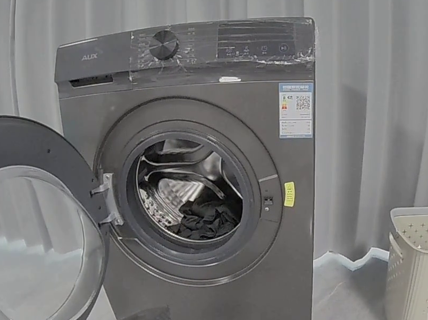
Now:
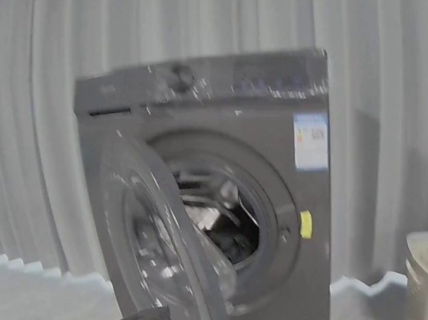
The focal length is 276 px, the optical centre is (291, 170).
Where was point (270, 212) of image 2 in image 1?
[253, 181]
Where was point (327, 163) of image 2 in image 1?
[312, 134]
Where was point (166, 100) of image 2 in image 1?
[148, 67]
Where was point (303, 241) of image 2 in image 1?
[286, 210]
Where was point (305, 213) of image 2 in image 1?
[289, 183]
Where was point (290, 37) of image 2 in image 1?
[278, 7]
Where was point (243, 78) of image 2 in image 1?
[228, 45]
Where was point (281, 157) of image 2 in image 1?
[265, 126]
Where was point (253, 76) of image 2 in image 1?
[238, 43]
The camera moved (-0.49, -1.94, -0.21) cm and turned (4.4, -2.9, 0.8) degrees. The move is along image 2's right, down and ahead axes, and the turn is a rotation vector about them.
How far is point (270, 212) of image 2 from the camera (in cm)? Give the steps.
Same point in image 1: (253, 181)
Lens distortion: small
With the camera's turn undone = (253, 181) rotated by (-4.4, 2.9, -0.8) degrees = (267, 203)
Shift in y = 203 - 212 = -9 px, too small to triangulate
Depth by eye: about 59.2 cm
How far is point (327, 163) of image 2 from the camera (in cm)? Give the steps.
Same point in image 1: (312, 134)
Lens distortion: small
With the camera's turn undone = (312, 134) rotated by (-4.4, 2.9, -0.8) degrees = (326, 155)
Shift in y = 155 - 163 = -8 px, too small to triangulate
Depth by eye: about 55.7 cm
